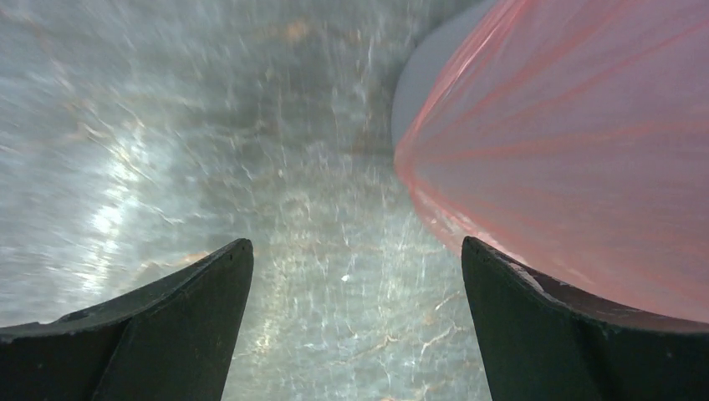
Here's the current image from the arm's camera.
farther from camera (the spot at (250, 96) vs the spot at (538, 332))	spot at (250, 96)
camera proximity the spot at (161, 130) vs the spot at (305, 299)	spot at (161, 130)
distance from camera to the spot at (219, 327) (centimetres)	11
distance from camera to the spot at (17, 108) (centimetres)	21
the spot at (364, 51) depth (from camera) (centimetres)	29
